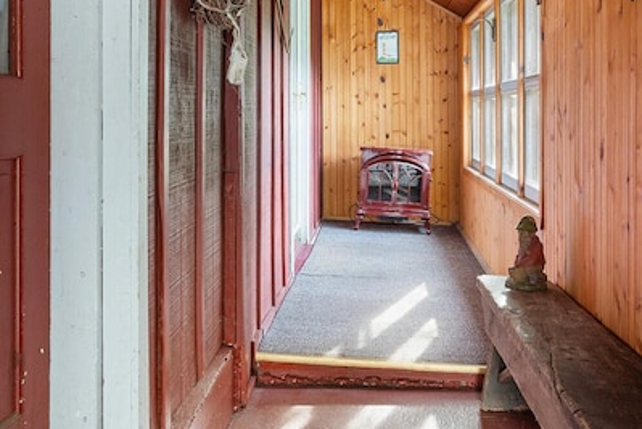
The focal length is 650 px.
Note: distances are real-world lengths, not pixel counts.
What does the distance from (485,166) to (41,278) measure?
4195 millimetres

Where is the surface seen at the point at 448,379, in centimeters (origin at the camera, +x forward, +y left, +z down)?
(267, -53, 68)

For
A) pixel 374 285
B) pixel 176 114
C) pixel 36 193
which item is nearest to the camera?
pixel 36 193

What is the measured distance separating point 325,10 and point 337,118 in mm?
1046

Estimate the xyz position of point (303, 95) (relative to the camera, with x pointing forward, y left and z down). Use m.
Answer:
(4.77, 0.13, -0.88)

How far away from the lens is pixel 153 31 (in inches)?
60.2

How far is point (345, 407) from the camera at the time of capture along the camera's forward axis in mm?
2554

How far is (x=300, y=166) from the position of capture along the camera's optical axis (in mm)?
4707

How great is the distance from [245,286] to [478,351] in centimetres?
106

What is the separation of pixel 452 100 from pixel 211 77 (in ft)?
14.1

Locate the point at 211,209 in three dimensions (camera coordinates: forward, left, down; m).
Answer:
(2.27, 0.38, -0.02)

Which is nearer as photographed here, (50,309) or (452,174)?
(50,309)

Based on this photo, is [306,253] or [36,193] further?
[306,253]

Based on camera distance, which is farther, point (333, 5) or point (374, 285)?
point (333, 5)

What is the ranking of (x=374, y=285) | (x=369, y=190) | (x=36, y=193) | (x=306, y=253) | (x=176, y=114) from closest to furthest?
(x=36, y=193)
(x=176, y=114)
(x=374, y=285)
(x=306, y=253)
(x=369, y=190)

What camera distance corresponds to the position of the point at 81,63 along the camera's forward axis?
1.38 metres

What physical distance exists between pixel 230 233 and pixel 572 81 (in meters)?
1.42

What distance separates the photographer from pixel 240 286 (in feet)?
8.12

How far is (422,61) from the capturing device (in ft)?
20.0

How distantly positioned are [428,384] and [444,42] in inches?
165

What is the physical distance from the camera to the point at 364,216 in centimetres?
578

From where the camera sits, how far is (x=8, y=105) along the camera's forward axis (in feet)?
4.11

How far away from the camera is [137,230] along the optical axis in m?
1.45
